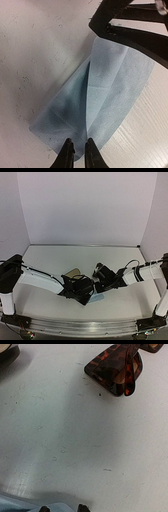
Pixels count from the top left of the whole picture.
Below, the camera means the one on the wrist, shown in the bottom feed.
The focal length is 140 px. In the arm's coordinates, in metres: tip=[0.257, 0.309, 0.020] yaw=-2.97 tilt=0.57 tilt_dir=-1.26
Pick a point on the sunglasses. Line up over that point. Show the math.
Sunglasses: at (116, 371)
Going straight down, the gripper lands at: (66, 500)
Gap right in the image: about 0.047 m
Gap up in the image: about 0.111 m
Image right, in the arm's axes = (cos(yaw), sin(yaw)) = (cos(-2.97), sin(-2.97)) = (-0.985, -0.171)
Image up, in the arm's axes = (-sin(yaw), cos(yaw)) = (0.171, -0.985)
Move = gap right * image right + gap up * image up = 0.047 * (-0.985, -0.171) + 0.111 * (0.171, -0.985) = (-0.027, -0.117) m
New position = tip + move = (0.257, 0.309) + (-0.027, -0.117) = (0.230, 0.192) m
Length of the move = sqrt((-0.027)^2 + (-0.117)^2) = 0.120 m
Lined up to begin with (within 0.02 m)? 0.120 >= 0.02, so no
